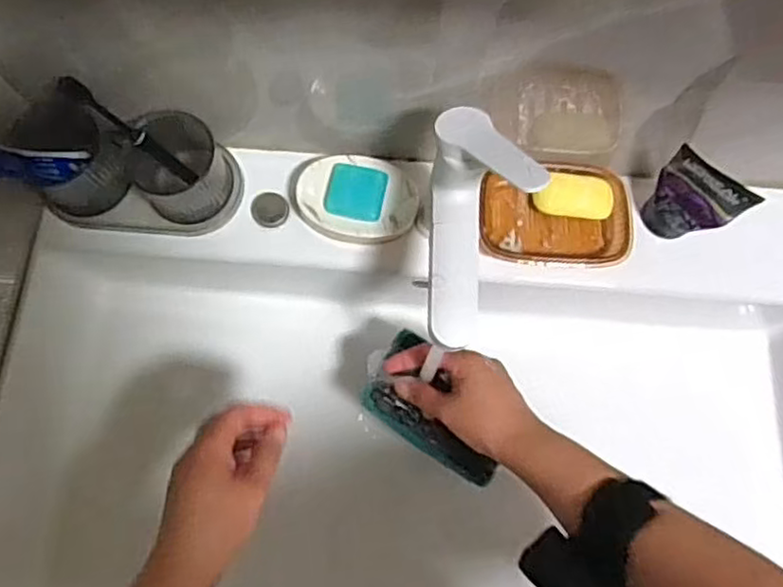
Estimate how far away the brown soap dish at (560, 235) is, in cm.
64.5
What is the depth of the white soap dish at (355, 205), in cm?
65.1
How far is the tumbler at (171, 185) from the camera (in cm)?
62.2
